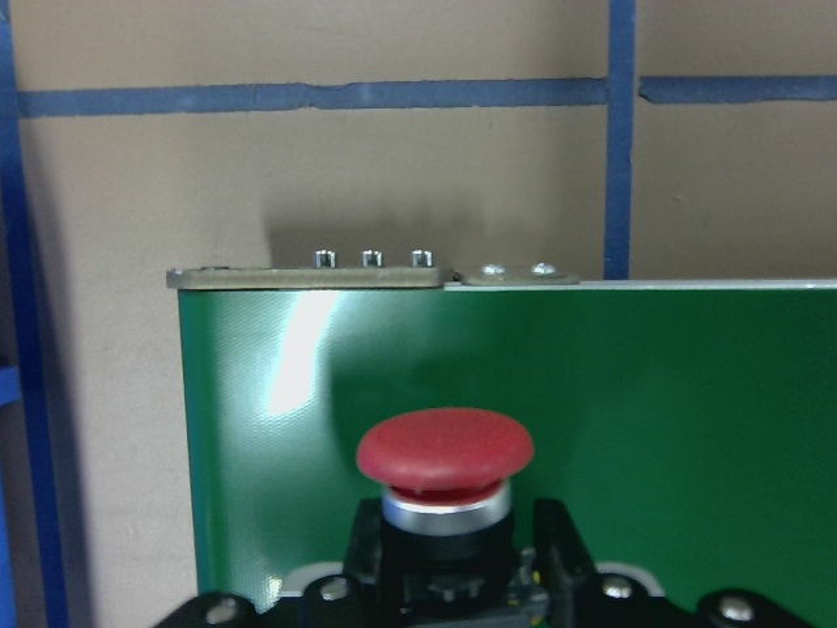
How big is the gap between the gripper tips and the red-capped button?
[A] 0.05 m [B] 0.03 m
B
